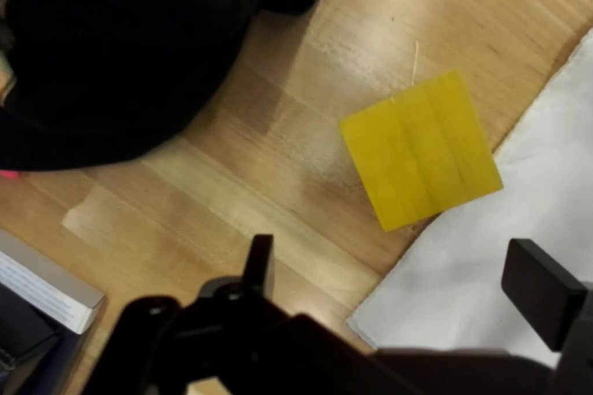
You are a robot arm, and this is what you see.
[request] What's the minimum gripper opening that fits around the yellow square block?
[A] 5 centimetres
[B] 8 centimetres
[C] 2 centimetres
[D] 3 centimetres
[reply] [A]
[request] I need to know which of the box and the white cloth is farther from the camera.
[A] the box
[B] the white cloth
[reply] [A]
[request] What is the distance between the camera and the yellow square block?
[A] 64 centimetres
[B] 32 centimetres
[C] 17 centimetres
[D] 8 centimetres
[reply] [C]
